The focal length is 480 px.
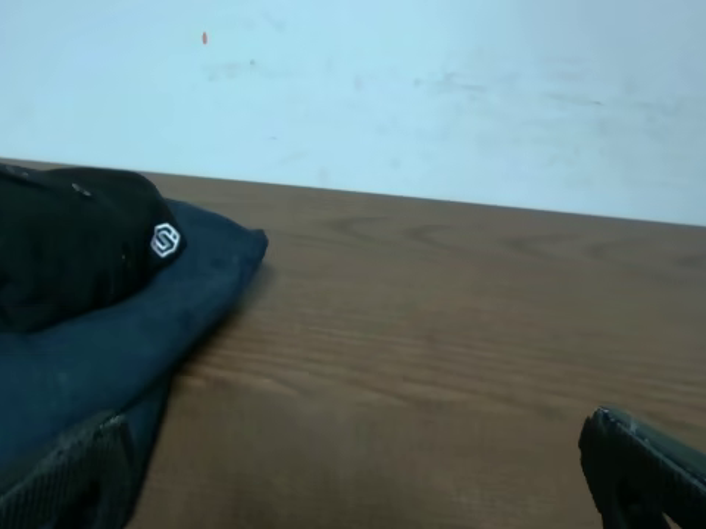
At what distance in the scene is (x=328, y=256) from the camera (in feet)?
1.560

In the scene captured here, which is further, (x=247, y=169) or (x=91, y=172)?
(x=247, y=169)

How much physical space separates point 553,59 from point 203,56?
39.8 centimetres

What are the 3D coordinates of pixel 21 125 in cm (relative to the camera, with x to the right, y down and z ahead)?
(-42.6, -17.9, 61.4)

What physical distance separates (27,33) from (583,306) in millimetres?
678

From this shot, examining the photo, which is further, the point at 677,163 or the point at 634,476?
the point at 677,163

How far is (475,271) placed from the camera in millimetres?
472

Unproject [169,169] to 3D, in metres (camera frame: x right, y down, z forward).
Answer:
(-0.239, -0.124, 0.627)

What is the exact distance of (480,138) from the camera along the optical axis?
57.6cm

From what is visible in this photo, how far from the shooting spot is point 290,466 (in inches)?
10.69

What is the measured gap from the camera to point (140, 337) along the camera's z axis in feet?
0.882

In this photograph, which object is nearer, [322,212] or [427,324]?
[427,324]

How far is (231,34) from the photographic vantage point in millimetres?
539

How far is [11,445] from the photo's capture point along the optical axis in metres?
0.200

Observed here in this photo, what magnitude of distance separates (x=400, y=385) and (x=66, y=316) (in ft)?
0.684

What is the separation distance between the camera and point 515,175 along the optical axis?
597 millimetres

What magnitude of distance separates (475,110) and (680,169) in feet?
0.881

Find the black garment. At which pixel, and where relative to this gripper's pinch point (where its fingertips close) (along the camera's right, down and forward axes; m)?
(5, 243), offset (-0.170, -0.044, 0.138)
